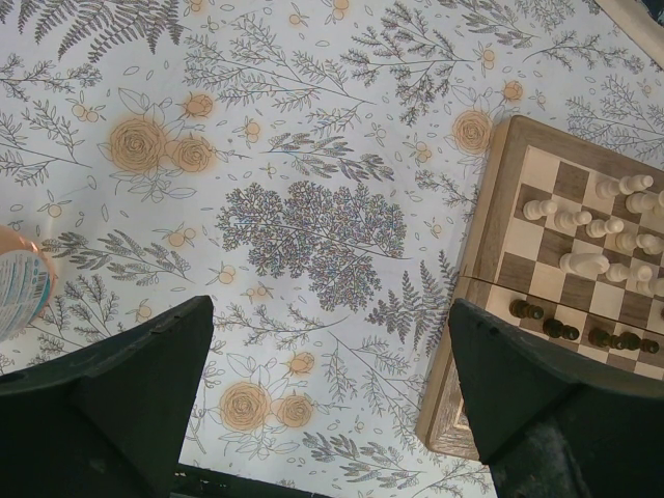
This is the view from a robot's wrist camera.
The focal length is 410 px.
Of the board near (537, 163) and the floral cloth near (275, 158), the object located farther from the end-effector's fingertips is the board.
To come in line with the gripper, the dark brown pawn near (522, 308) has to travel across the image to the left.
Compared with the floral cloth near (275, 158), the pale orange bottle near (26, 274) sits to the left in the photo.
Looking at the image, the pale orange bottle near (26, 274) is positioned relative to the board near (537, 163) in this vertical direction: down.
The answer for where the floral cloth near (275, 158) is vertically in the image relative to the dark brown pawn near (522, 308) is up.
